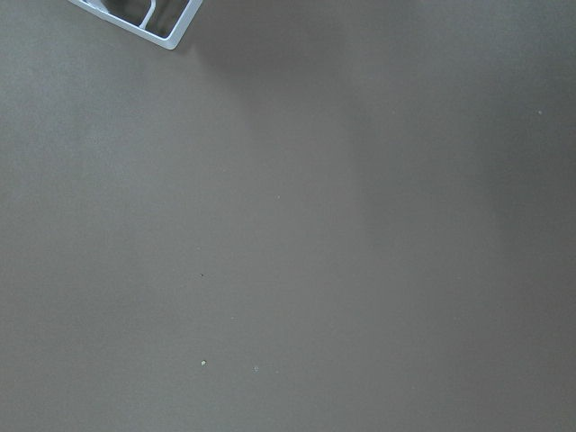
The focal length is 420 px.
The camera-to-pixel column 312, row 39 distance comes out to 33.6 cm.
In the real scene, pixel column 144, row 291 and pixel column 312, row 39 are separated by 23.8 cm, point to point.
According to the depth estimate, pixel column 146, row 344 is 31.4 cm from the camera.
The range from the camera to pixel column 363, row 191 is 31.6 cm.
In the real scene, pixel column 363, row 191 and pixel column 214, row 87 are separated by 14.5 cm, point to point.
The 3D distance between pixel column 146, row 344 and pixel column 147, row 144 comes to 15.5 cm.
